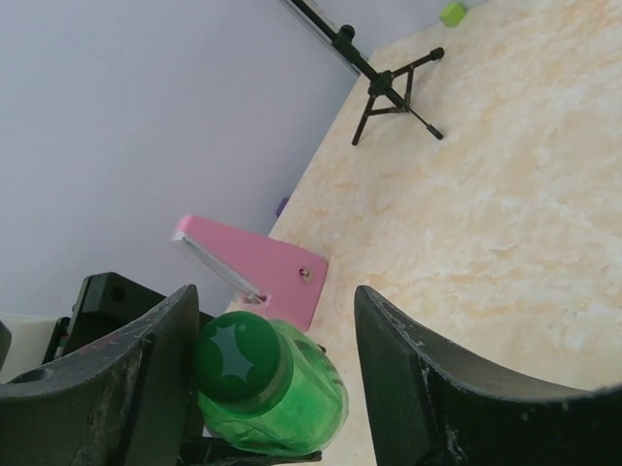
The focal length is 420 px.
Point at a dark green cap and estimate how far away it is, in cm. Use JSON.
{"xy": [238, 349], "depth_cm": 12.7}
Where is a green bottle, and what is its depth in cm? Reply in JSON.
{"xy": [269, 383], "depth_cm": 12.6}
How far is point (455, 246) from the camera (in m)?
0.429
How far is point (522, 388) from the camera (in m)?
0.064
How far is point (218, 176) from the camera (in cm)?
78.9
